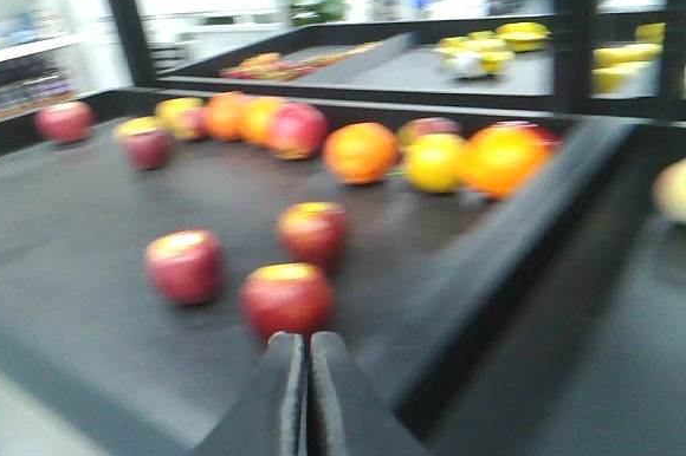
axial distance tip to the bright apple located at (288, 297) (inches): 14.1
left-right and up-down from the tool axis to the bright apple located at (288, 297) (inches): left: 0.4 / down: 6.6
